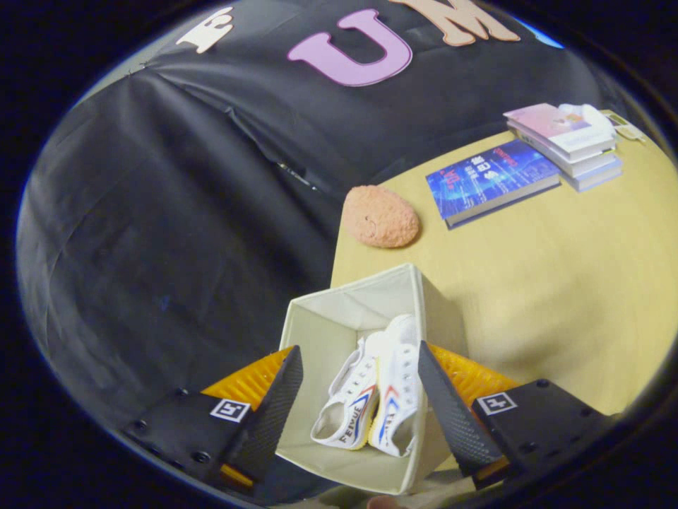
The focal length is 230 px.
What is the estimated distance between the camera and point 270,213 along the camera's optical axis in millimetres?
740

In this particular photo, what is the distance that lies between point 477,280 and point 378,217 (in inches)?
9.18

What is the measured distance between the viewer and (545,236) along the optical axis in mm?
267

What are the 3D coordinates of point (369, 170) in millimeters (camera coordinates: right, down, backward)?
(103, -352, -786)

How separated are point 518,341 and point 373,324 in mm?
225

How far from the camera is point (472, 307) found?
30.7 cm

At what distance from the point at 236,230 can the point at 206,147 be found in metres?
0.343

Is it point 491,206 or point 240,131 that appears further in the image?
point 240,131

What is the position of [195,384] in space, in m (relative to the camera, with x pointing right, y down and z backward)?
(-0.334, 0.326, -0.365)

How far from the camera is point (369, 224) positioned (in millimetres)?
464

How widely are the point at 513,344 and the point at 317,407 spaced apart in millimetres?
294

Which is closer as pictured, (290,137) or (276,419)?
(276,419)

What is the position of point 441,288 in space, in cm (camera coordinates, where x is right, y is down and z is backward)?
(17.4, 6.5, -36.6)

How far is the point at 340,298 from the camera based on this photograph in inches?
10.96

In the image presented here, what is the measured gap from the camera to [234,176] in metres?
0.647

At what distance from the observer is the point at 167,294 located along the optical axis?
0.410 metres

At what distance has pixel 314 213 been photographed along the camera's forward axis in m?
0.873

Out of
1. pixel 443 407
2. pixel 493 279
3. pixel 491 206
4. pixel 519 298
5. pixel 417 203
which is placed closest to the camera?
pixel 443 407

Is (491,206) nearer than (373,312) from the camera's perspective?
No

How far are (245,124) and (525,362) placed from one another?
3.292ft

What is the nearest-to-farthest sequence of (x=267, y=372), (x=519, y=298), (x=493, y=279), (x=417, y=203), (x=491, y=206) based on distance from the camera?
(x=267, y=372)
(x=519, y=298)
(x=493, y=279)
(x=491, y=206)
(x=417, y=203)

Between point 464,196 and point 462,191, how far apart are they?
0.057 ft

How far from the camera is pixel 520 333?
231mm
